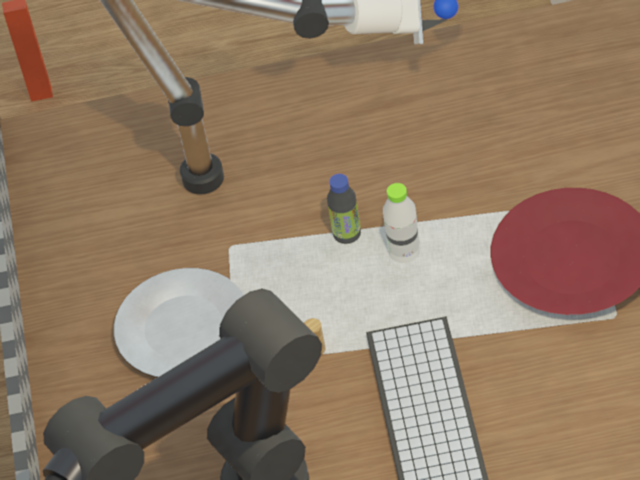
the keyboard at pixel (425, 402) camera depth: 3.23 metres.
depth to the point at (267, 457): 3.03 metres.
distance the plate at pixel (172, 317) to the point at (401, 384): 0.40 metres.
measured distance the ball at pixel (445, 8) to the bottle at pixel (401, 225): 0.35 metres.
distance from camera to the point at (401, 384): 3.26 metres.
